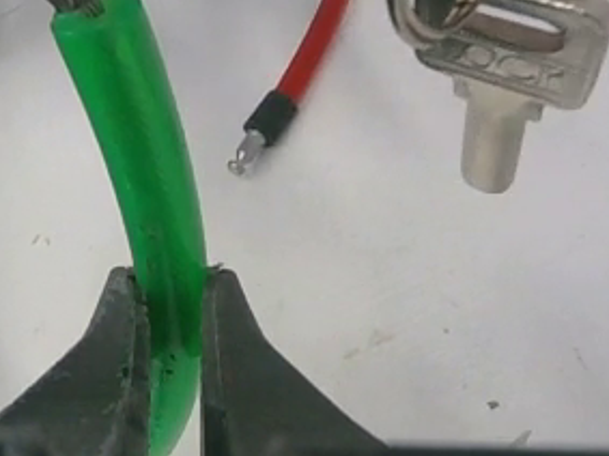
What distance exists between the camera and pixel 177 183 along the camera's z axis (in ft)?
0.376

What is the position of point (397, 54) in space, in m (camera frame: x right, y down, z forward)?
(0.046, -0.089, 0.435)

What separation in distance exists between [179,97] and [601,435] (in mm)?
275

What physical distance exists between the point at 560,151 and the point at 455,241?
0.199 feet

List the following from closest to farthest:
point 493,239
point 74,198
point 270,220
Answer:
point 493,239
point 270,220
point 74,198

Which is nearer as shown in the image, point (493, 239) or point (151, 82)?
point (151, 82)

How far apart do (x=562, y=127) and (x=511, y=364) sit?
11.1 cm

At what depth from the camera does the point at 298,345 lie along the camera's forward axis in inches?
14.64

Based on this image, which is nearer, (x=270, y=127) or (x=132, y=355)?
(x=132, y=355)

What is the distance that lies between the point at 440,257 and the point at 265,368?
0.280 metres

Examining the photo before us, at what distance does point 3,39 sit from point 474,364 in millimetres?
389

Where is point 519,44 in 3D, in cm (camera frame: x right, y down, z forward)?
(2.3, -2.0, 9.3)

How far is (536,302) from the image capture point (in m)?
0.349

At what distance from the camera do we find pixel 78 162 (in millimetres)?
469

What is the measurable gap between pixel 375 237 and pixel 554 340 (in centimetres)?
8.8

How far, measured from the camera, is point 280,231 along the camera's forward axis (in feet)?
1.326

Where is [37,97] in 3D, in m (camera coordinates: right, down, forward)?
(-0.168, -0.082, 0.510)

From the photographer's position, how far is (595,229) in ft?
1.171

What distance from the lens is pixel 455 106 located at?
0.409 metres

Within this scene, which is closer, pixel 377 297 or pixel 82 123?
pixel 377 297

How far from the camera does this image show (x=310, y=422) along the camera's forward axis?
0.083 metres

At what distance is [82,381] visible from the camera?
90mm

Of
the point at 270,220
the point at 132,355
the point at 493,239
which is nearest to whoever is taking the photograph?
the point at 132,355
